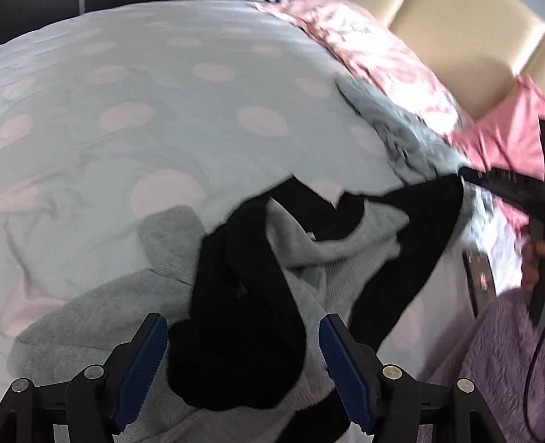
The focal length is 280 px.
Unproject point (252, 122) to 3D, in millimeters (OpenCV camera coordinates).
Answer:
(-24, -131, 348)

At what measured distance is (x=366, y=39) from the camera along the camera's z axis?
0.639m

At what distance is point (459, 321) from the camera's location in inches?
11.20

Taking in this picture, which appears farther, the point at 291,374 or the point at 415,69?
the point at 415,69

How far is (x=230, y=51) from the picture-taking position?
18.28 inches

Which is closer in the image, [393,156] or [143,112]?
[143,112]

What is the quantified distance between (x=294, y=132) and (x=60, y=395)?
1.205 feet

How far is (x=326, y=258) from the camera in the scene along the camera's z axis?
0.719 ft

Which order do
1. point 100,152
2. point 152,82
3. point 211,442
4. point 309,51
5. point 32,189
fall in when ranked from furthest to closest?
point 309,51, point 152,82, point 100,152, point 32,189, point 211,442

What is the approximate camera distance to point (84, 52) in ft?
1.209

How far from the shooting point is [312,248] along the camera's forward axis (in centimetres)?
21.1

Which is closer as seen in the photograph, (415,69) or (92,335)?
(92,335)

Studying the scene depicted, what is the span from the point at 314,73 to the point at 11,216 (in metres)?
0.556

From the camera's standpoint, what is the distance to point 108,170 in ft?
0.796

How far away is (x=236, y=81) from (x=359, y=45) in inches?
17.66

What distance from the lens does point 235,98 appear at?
369 millimetres

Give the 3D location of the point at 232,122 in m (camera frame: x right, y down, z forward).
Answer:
(-0.048, -0.128, 0.336)

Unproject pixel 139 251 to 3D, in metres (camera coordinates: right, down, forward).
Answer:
(-0.110, 0.023, 0.208)

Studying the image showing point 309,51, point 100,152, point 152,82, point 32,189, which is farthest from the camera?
point 309,51

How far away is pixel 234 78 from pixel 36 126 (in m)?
0.309

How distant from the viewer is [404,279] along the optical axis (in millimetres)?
265

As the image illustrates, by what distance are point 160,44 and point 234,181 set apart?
15.27 inches

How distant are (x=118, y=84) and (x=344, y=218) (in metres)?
0.367
